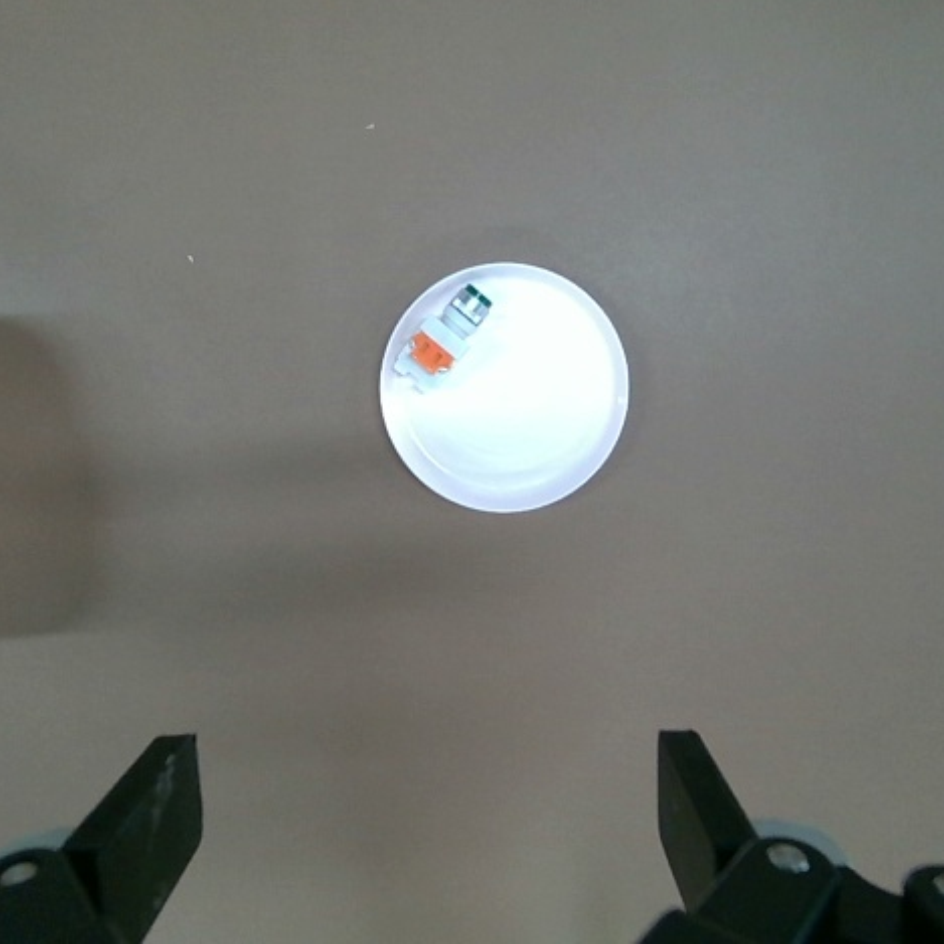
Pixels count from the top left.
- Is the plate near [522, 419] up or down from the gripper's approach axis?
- up
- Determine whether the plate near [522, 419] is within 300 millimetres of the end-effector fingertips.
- no
